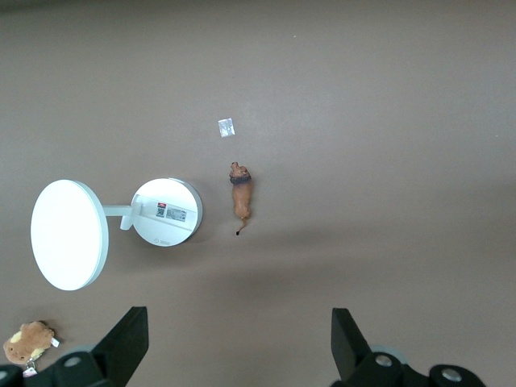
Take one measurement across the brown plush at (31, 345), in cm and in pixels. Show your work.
True size ≈ 5.8 cm
Endpoints: (18, 332), (41, 355)
Size in pixels = √((41 − 18)² + (355 − 332)²) = 33 px
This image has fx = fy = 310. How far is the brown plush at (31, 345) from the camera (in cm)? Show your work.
Distance = focal length × true size ÷ size in pixels = 310 × 5.8 ÷ 33 = 54.5 cm
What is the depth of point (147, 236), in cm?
53.3
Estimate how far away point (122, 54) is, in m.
0.55
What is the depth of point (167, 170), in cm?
56.0
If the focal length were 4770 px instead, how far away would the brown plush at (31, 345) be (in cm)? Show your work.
Distance = focal length × true size ÷ size in pixels = 4770 × 5.8 ÷ 33 = 838.4 cm
